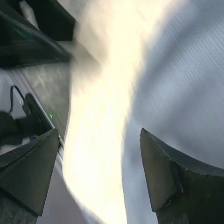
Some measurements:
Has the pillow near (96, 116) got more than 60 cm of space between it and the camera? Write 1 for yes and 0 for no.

0

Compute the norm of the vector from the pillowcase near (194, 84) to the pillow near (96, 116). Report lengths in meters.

0.13 m

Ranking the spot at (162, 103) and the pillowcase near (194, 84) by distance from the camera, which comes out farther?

The spot at (162, 103)

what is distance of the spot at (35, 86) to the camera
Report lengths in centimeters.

52 cm

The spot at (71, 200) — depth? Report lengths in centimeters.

50 cm

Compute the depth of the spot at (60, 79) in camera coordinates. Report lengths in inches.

17 in

